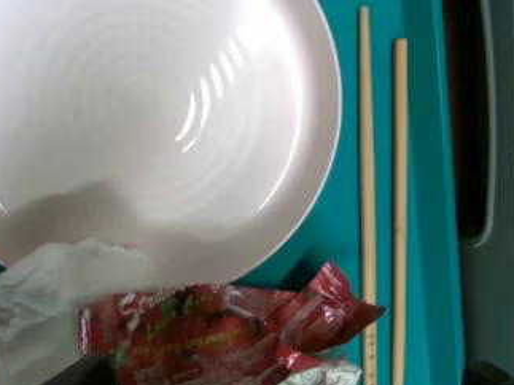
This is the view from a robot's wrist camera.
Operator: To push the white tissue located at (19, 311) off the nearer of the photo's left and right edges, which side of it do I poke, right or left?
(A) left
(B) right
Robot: (B) right
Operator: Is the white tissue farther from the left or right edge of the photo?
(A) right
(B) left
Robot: (A) right
